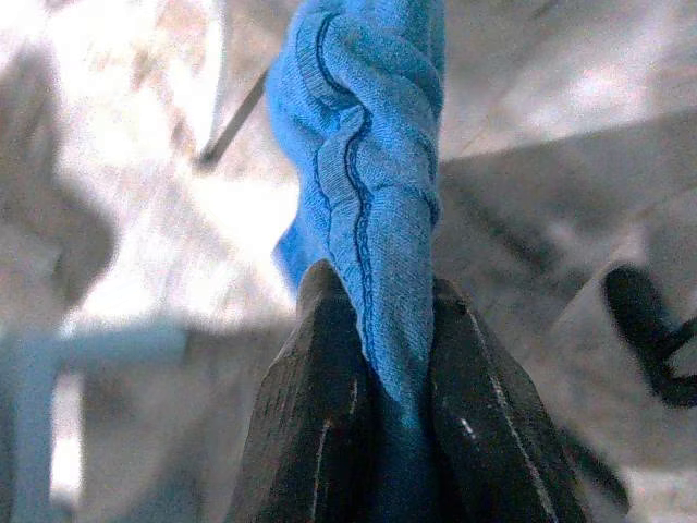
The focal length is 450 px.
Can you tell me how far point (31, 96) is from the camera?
910 mm

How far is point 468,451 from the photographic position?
5.5 centimetres

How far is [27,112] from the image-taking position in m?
0.90

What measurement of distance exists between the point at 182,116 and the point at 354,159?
0.82 m

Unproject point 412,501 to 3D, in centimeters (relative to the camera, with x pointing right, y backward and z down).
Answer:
(0.8, -6.1, 3.3)

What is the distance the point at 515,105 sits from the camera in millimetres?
691

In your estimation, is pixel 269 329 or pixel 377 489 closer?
pixel 377 489

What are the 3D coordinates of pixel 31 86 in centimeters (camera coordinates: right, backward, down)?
(-66.7, -91.4, -36.1)

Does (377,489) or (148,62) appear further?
(148,62)

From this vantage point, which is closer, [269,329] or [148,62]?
[269,329]

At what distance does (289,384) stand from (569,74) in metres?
0.78

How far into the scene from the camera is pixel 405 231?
73mm

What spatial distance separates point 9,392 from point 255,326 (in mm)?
329

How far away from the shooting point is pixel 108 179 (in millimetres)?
832

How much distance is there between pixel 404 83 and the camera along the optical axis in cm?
9.7

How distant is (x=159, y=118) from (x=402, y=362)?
889 millimetres

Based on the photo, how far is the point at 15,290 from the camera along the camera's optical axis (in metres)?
0.85

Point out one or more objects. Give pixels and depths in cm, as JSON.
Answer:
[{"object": "blue garment", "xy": [365, 163], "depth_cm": 8.6}]
